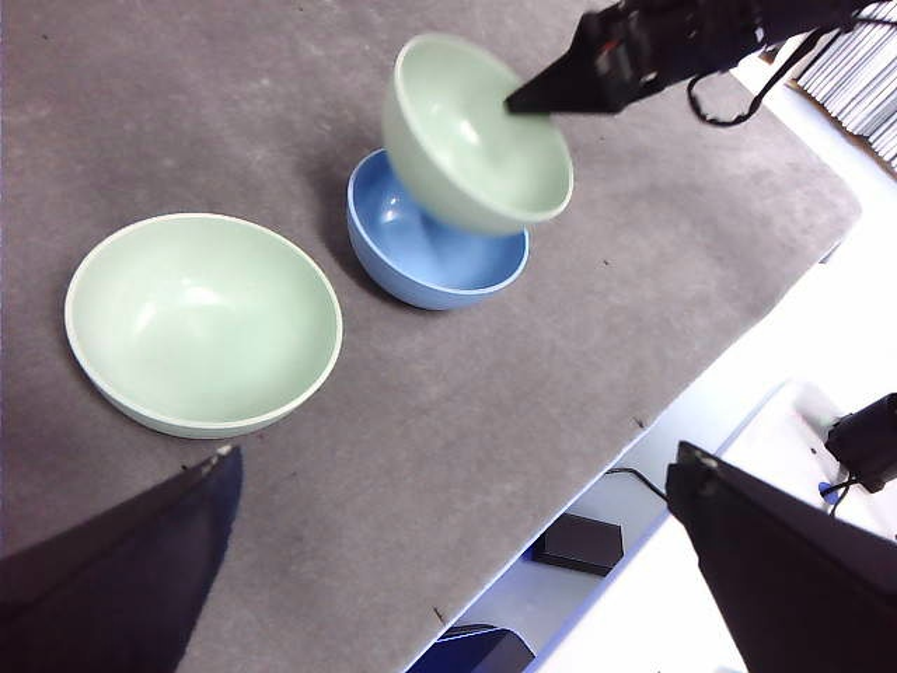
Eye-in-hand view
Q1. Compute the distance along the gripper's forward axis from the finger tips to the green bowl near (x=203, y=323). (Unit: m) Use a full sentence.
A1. To be level with the green bowl near (x=203, y=323), the gripper must still advance 0.253m.

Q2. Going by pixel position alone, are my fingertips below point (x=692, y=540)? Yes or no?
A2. No.

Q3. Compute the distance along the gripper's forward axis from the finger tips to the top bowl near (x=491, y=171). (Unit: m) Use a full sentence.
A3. To be level with the top bowl near (x=491, y=171), the gripper must still advance 0.375m.

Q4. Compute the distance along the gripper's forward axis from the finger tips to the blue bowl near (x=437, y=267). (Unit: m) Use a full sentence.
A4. To be level with the blue bowl near (x=437, y=267), the gripper must still advance 0.371m.

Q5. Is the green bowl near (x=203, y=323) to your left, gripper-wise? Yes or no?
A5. Yes.

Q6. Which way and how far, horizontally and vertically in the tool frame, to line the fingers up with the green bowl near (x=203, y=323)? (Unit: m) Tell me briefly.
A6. You'd move 0.155m left and 0.056m down.

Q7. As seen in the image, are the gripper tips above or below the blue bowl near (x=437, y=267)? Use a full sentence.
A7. The gripper tips appear below the blue bowl near (x=437, y=267) in the image.

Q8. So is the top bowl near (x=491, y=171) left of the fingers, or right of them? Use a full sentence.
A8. Relative to my fingers, the top bowl near (x=491, y=171) is on my right.

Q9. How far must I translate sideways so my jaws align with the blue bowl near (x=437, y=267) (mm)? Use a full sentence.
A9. Lining my fingers up with the blue bowl near (x=437, y=267) takes a sideways move of 16mm left.

